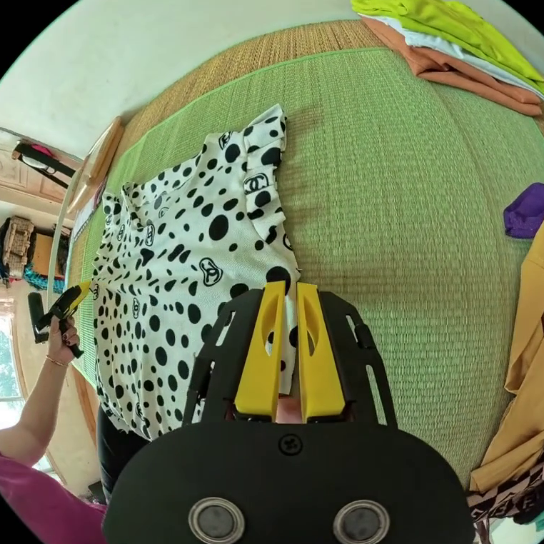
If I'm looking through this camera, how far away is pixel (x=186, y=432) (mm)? 43 mm
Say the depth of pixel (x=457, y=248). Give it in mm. 121 mm
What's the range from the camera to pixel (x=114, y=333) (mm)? 307 mm
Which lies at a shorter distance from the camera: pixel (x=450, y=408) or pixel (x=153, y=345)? pixel (x=450, y=408)
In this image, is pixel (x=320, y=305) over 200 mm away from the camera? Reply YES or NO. NO
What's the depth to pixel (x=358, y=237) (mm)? 162 mm
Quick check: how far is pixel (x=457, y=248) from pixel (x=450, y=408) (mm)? 139 mm
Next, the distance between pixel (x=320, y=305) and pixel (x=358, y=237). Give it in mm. 95 mm
